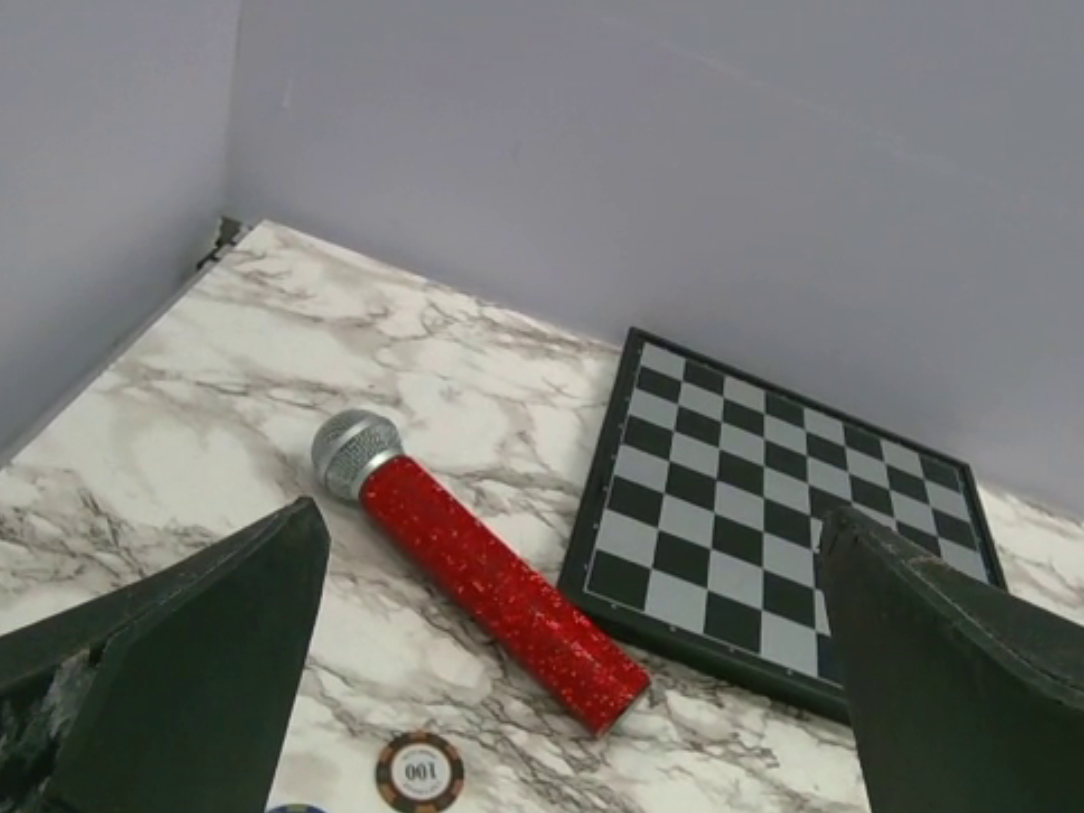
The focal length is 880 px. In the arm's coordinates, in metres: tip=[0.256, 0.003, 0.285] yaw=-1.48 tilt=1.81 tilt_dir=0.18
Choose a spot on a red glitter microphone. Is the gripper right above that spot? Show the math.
Red glitter microphone: pixel (363, 466)
Spot straight below the gripper: below the image
Error right in the image ~ -0.053 m
Error up in the image ~ 0.263 m
Image right, in the arm's axes = (cos(yaw), sin(yaw)) = (cos(-1.48), sin(-1.48)) = (0.091, -0.996)
Image up, in the arm's axes = (-sin(yaw), cos(yaw)) = (0.996, 0.091)
Move = error right * image right + error up * image up = -0.053 * (0.091, -0.996) + 0.263 * (0.996, 0.091) = (0.257, 0.077) m
New position = tip + move = (0.256, 0.003) + (0.257, 0.077) = (0.513, 0.080) m
Length of the move = sqrt(0.257**2 + 0.077**2) = 0.268 m
Lined up (within 0.02 m)? 0.268 >= 0.02, so no
